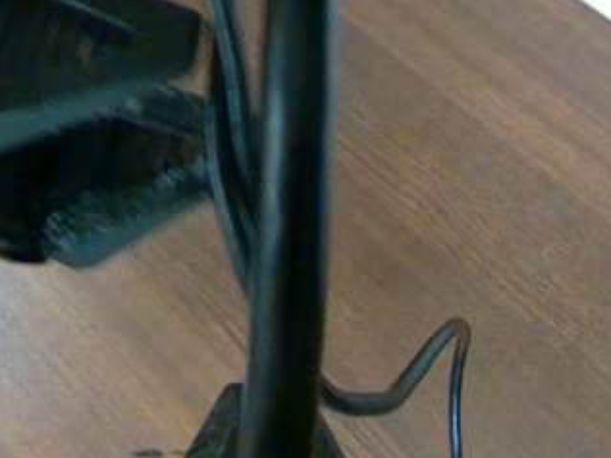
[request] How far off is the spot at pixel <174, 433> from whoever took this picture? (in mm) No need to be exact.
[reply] approx. 474 millimeters
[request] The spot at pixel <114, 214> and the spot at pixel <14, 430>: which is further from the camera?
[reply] the spot at pixel <14, 430>
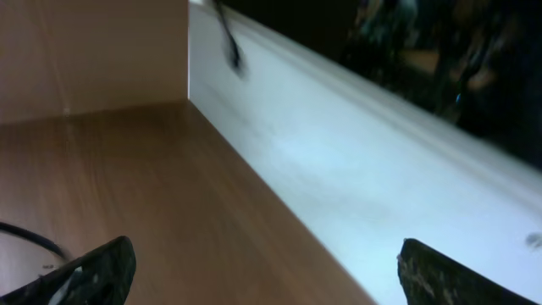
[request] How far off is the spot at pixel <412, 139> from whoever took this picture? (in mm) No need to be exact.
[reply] approx. 457 millimeters
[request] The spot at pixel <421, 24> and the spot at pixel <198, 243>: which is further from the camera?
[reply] the spot at pixel <421, 24>
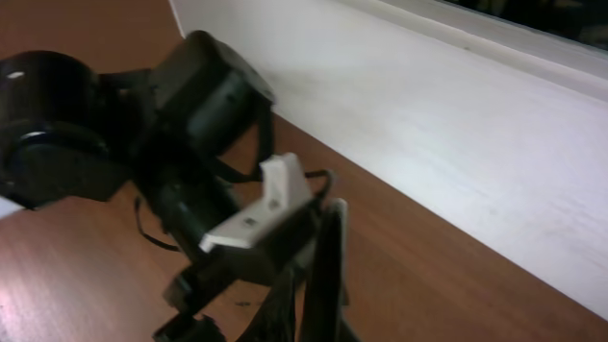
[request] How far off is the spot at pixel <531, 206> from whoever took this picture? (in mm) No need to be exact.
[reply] approx. 523 millimeters
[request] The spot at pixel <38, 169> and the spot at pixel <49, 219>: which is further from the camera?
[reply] the spot at pixel <49, 219>
